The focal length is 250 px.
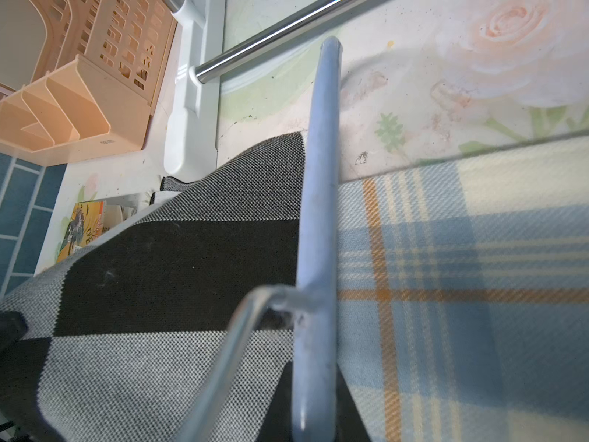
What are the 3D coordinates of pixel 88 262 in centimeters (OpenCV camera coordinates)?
(-14.5, 2.8, 18.2)

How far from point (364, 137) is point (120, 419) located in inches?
9.90

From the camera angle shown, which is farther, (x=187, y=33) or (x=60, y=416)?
(x=187, y=33)

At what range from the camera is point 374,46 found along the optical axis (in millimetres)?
242

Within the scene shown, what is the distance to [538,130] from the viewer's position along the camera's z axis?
0.163 m

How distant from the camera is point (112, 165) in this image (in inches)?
16.24

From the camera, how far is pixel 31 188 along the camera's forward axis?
511 mm

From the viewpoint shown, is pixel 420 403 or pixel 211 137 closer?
pixel 420 403

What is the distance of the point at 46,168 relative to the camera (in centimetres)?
52.7

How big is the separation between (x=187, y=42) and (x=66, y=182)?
35.9 cm

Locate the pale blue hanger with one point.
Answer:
(318, 191)

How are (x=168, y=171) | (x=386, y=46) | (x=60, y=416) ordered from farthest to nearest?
(x=168, y=171) → (x=386, y=46) → (x=60, y=416)

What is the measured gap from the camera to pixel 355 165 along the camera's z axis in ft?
0.724

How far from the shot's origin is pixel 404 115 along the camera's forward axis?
21.1cm

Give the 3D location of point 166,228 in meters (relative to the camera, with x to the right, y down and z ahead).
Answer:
(-0.092, 0.005, 0.184)

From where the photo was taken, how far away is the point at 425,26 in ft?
0.730

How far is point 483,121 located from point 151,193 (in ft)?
1.228

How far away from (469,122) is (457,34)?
79mm
